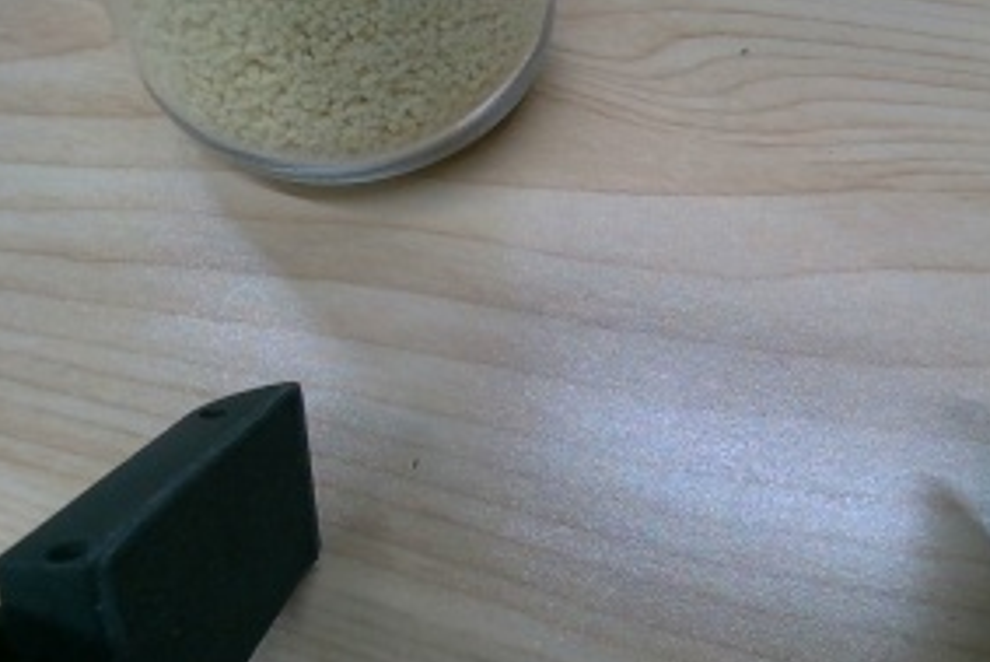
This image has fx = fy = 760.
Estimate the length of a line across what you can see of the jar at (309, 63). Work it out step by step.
Physical size ≈ 4.8 cm
Edges: (138, 63), (540, 63)
Size in the image = 540 - 138 = 402 px
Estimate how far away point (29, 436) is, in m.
0.087
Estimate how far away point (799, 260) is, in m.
0.101
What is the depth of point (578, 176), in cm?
10.7
